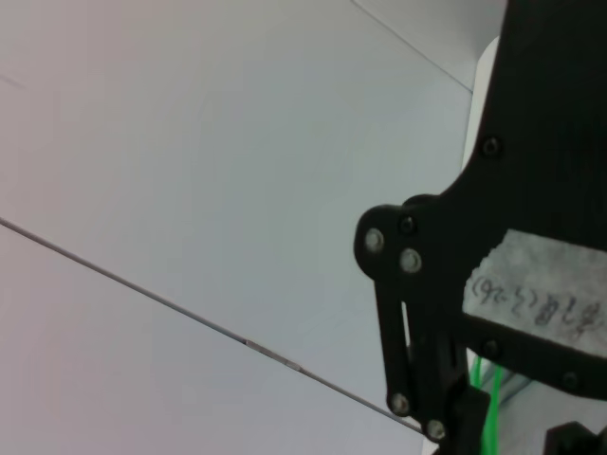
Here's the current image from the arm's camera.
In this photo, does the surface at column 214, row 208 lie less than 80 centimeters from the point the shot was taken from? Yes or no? yes
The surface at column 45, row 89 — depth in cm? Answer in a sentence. I'd estimate 40.3 centimeters.
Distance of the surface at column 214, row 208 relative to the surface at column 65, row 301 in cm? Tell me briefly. About 12.7 centimeters.
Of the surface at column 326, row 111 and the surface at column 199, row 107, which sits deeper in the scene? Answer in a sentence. It would be the surface at column 326, row 111.
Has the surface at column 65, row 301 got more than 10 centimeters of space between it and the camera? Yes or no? yes
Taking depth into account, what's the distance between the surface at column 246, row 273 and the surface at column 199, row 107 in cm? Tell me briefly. About 14.1 centimeters.
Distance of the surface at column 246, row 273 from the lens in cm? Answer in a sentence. It's roughly 42.9 centimeters from the lens.
